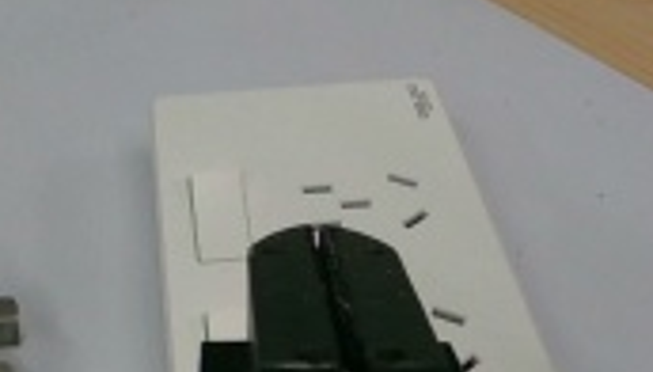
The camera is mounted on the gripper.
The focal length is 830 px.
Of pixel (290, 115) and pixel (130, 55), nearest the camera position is pixel (290, 115).
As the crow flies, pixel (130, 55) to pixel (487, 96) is 0.125 m.
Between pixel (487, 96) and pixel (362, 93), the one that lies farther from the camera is pixel (487, 96).
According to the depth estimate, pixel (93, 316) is 0.216 m from the camera.
